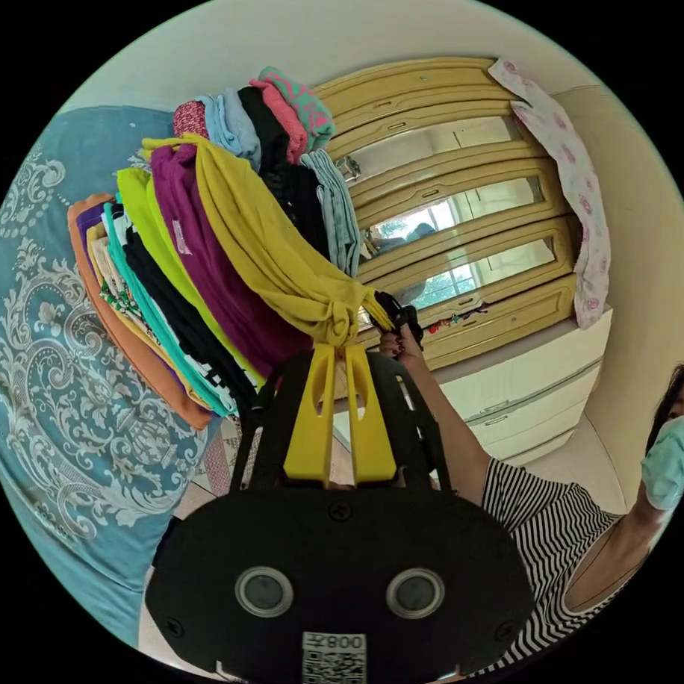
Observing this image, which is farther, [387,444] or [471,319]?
[471,319]

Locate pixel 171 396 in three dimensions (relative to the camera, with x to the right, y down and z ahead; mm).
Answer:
(-311, 96, 297)

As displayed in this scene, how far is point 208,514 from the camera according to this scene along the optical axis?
3.9 centimetres

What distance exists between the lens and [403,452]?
6.5cm

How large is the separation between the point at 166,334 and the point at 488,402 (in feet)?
7.112

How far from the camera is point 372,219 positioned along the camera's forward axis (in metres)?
1.091

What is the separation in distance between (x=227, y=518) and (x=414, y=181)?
1.381m

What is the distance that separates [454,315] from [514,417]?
58.05 inches

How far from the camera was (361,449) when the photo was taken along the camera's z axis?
67mm

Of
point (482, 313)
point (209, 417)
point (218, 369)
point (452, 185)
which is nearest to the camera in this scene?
point (218, 369)

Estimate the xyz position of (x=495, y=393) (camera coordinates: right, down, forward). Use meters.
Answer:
(1.371, 0.445, 1.538)

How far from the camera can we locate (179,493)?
0.875 feet

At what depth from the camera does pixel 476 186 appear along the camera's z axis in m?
0.894

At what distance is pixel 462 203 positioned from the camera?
104.4 cm

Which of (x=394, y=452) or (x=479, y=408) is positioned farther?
(x=479, y=408)

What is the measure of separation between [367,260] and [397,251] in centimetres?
19.1

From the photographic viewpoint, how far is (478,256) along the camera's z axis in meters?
1.105

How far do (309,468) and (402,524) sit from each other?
3.4 centimetres

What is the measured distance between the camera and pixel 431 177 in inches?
36.06

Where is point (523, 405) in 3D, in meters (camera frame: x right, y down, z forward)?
(1.829, 0.616, 1.576)

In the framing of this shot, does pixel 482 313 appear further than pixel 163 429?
Yes

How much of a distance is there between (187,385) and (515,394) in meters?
2.295

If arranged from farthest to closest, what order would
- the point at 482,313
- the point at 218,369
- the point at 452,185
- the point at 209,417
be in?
the point at 482,313 > the point at 452,185 > the point at 209,417 > the point at 218,369
